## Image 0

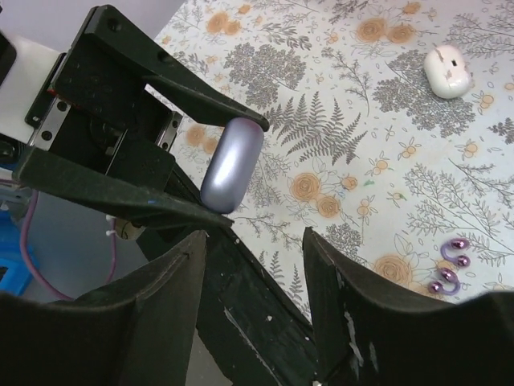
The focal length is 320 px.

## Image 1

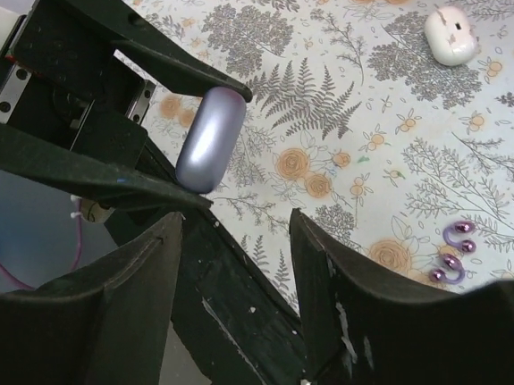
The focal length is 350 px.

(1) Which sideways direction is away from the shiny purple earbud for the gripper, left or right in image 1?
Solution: left
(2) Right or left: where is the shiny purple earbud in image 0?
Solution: right
